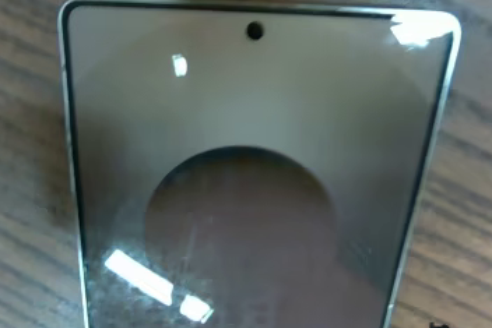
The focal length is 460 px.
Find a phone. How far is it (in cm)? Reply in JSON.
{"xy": [255, 109], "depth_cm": 10.6}
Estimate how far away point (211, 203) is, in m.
0.114
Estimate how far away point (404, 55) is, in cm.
10.0
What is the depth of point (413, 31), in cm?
9.8
